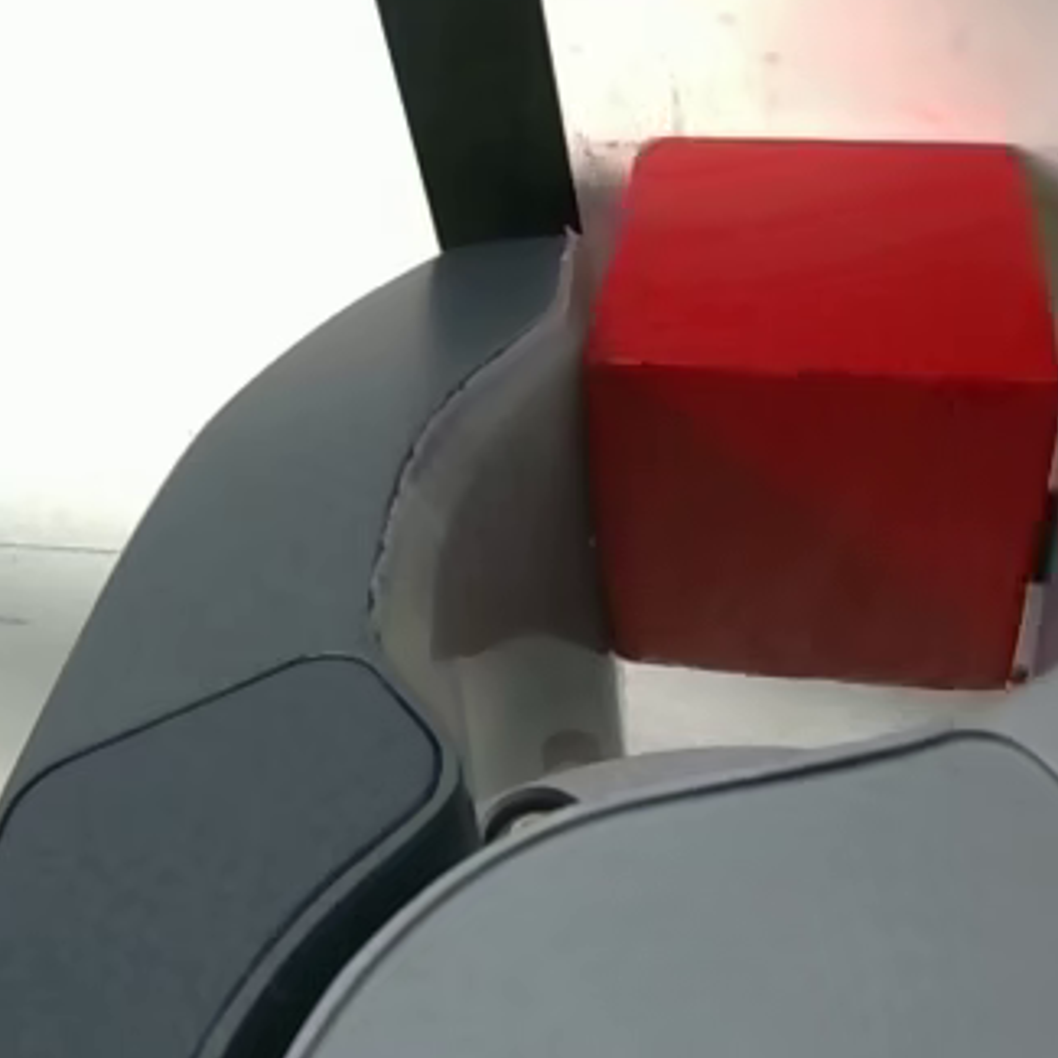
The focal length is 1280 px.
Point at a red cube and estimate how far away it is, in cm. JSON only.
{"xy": [825, 402], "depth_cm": 10.8}
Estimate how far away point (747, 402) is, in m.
0.110
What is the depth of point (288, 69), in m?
0.143
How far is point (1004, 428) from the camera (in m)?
0.106
